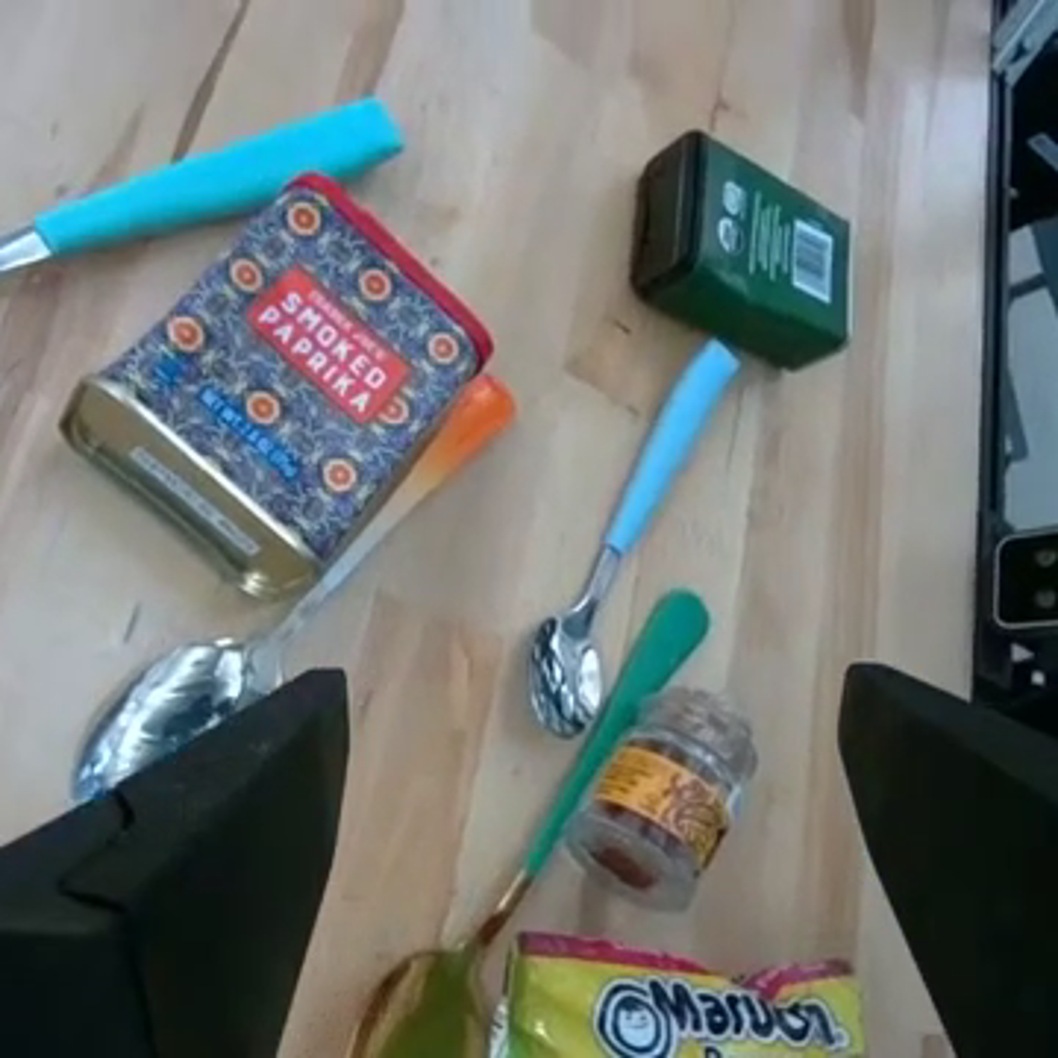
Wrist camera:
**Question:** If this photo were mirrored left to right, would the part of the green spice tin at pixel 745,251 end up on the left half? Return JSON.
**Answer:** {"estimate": "yes"}

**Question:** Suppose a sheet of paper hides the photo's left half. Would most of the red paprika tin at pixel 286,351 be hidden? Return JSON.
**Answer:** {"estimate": "yes"}

